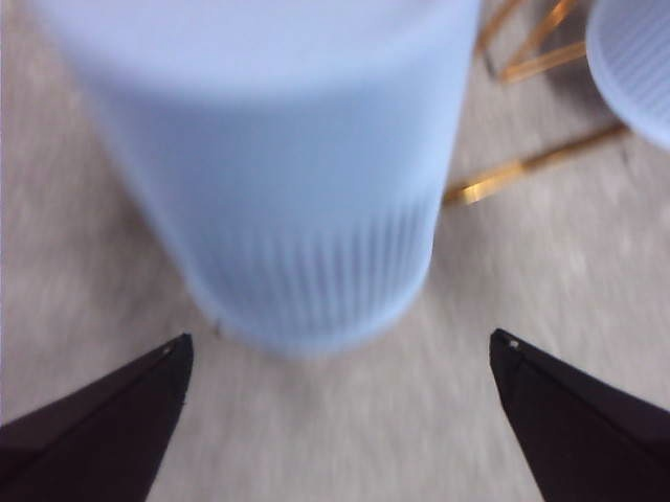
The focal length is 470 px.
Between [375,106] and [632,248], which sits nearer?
[375,106]

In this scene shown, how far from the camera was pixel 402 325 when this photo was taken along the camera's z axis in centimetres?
20.3

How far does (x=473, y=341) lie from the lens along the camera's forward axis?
20.4 centimetres

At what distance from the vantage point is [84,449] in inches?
3.34

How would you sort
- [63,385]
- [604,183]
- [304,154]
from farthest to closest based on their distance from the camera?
[604,183]
[63,385]
[304,154]

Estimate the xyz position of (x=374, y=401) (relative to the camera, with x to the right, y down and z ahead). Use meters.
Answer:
(0.013, 0.063, 0.200)

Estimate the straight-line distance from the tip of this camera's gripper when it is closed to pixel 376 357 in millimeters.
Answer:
73

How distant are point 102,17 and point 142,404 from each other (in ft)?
0.371

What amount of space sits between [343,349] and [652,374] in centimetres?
13.4

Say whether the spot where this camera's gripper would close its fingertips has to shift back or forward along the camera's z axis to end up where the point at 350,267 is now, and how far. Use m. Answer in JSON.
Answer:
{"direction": "forward", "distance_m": 0.044}

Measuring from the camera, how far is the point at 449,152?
212mm

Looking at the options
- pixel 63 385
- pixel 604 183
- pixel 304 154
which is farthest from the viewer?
pixel 604 183

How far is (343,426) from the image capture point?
19.8 cm

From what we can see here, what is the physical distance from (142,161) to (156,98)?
0.088ft

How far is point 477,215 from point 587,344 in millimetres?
73

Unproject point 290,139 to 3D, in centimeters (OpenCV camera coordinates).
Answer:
(-1.5, -3.3, 14.0)

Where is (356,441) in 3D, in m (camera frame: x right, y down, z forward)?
(0.006, 0.079, 0.197)

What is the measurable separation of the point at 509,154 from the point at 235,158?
131 mm

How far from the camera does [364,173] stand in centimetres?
16.1

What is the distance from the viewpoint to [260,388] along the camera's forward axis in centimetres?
19.8

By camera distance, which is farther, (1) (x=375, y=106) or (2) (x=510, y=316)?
(2) (x=510, y=316)

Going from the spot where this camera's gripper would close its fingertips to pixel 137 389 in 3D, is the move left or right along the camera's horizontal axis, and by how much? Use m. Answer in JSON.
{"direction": "left", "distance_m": 0.043}

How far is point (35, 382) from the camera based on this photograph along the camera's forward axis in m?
0.194

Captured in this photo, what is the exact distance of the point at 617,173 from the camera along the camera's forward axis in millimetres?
216

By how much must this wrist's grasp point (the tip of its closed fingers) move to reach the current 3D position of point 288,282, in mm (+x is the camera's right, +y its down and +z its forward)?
(-19, -16, 38)

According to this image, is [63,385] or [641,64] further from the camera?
[63,385]

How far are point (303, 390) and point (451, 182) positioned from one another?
111mm
